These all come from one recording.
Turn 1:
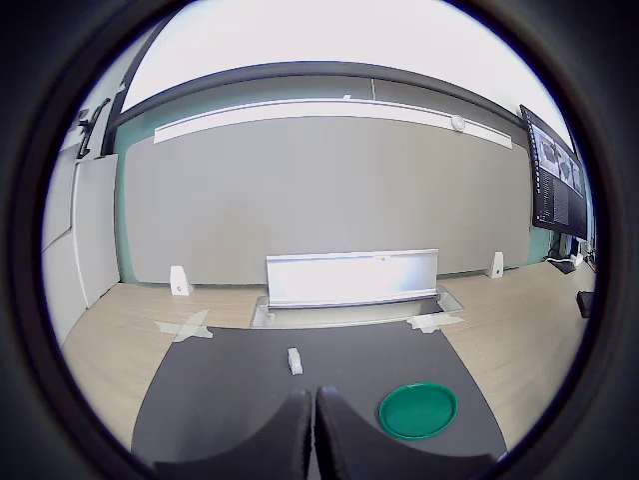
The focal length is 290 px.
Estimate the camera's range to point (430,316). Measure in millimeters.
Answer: around 406 mm
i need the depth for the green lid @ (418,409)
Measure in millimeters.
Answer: around 217 mm
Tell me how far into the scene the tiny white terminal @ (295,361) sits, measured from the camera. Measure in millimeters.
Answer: around 296 mm
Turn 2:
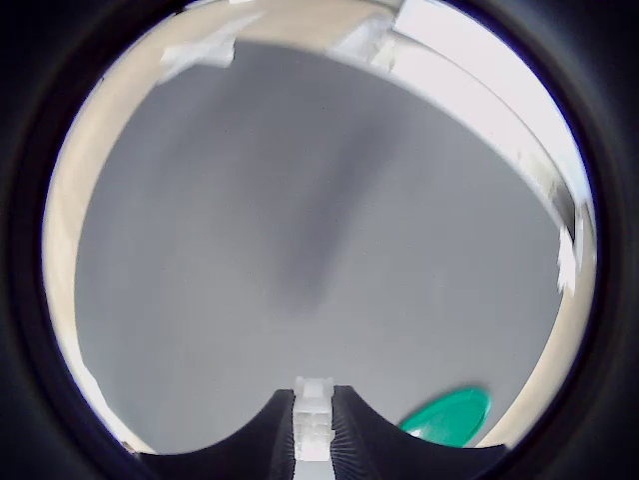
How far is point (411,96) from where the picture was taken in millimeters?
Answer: around 129 mm
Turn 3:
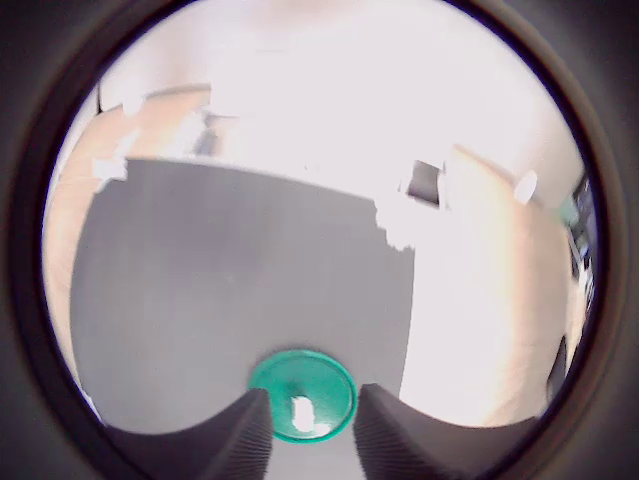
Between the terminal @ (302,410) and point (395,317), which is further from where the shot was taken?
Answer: point (395,317)
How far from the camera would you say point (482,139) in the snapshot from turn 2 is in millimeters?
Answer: around 130 mm
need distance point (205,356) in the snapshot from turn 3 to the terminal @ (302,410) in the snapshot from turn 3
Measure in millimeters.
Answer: around 87 mm
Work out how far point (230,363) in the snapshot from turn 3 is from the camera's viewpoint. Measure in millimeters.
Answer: around 192 mm
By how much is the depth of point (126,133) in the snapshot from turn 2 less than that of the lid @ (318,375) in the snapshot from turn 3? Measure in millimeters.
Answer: 76 mm
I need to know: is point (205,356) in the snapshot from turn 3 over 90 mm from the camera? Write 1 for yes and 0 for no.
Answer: 1
